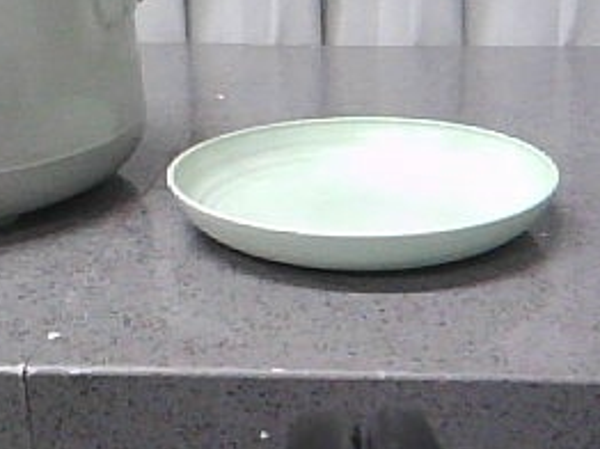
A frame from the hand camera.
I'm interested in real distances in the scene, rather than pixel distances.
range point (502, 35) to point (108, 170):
53 cm
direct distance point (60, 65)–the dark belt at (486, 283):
No dark belt visible
